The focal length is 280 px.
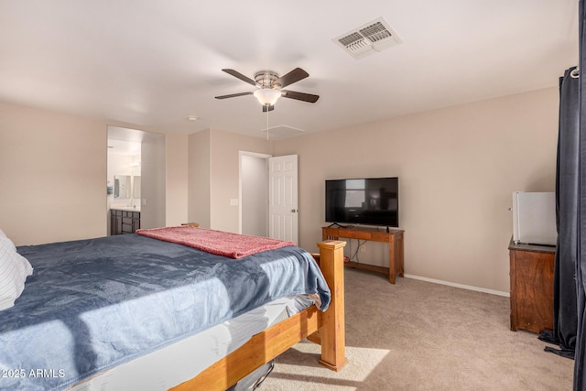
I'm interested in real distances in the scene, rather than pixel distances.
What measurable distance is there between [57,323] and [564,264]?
3.18m

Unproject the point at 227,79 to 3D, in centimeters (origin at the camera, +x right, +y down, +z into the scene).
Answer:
(-67, -119, 282)

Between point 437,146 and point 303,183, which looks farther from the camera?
point 303,183

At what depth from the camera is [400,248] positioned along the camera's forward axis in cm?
411

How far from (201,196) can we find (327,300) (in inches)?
146

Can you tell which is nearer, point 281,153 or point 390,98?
point 390,98

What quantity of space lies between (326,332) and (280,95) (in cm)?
206

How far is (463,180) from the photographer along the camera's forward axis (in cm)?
364

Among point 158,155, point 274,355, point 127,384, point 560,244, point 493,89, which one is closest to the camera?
point 127,384

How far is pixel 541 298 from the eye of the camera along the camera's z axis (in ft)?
7.81

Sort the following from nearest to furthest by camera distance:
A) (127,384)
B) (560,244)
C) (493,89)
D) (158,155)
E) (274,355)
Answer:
(127,384), (274,355), (560,244), (493,89), (158,155)

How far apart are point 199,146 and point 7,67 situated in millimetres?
2723

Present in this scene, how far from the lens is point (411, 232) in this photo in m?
4.09

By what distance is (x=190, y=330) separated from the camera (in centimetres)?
127

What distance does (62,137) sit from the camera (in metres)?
3.94

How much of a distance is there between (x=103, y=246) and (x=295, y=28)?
7.44 ft

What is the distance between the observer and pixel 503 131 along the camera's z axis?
3.36 metres

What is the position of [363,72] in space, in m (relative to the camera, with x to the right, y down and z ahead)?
(0.68, -1.20, 2.69)

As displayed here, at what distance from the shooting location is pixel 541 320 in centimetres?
238

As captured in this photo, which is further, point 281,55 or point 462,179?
point 462,179

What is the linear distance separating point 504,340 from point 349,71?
275cm

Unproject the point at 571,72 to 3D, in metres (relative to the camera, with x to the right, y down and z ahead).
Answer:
(2.12, -0.93, 2.10)

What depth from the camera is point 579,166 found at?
3.58ft
